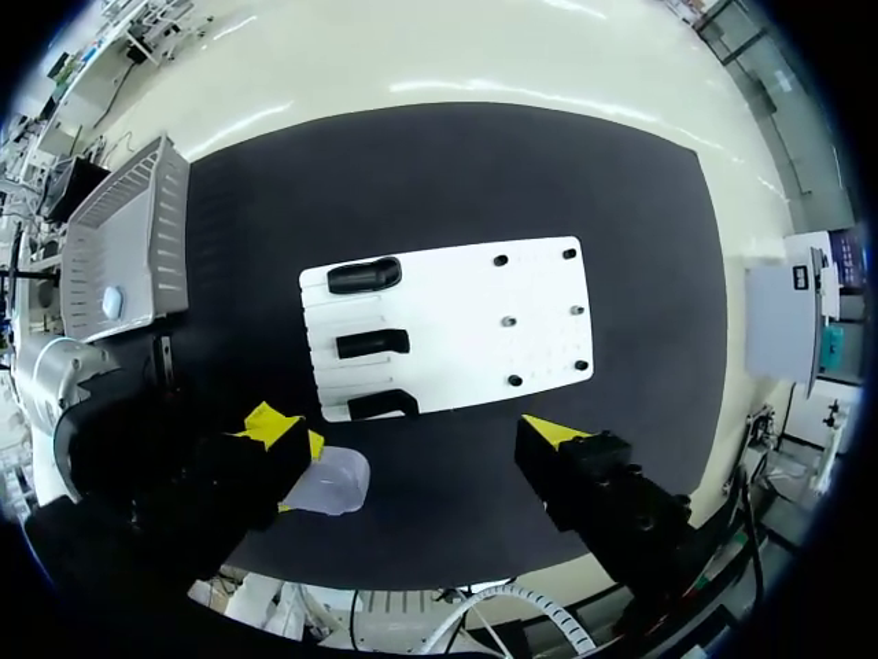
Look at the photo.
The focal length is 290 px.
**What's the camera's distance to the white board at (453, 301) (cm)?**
27.4cm.

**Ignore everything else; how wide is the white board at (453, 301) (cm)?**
15.4cm.

